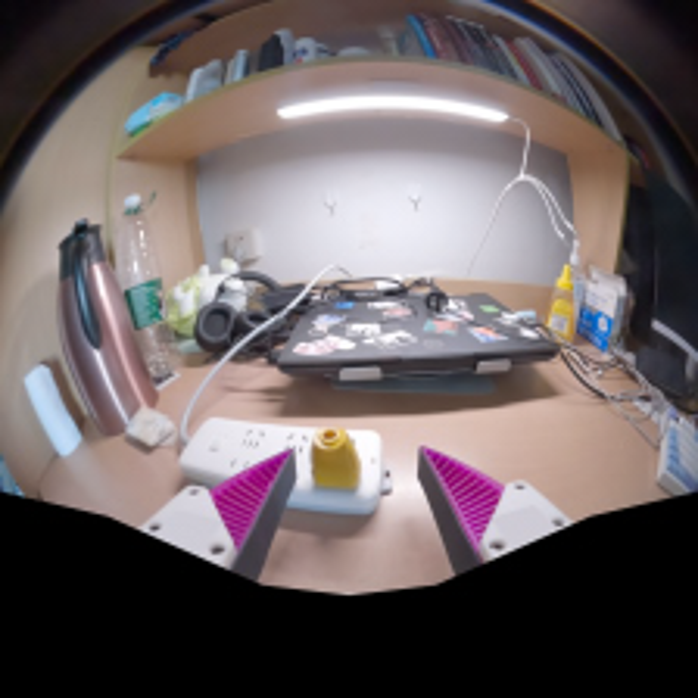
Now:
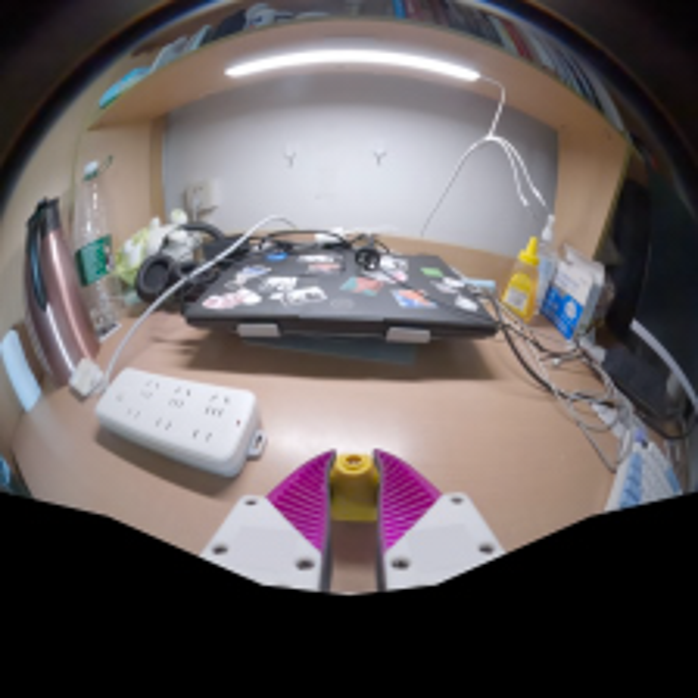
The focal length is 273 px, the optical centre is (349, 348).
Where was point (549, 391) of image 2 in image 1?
[601, 396]
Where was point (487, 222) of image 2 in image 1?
[517, 255]
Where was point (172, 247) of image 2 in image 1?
[230, 296]
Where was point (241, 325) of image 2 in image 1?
[343, 369]
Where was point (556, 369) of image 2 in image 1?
[601, 378]
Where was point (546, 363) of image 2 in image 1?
[594, 374]
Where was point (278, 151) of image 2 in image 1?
[319, 200]
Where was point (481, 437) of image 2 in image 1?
[562, 442]
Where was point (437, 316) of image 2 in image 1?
[513, 346]
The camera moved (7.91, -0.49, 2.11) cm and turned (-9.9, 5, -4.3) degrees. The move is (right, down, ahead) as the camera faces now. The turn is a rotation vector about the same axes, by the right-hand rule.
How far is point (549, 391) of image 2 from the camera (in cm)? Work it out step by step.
In image 1: (601, 396)
Lens distortion: too large to triangulate
Estimated depth ≈ 26.3 cm
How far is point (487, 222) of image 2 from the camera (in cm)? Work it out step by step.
In image 1: (517, 255)
Lens distortion: too large to triangulate
Estimated depth ≈ 60.5 cm
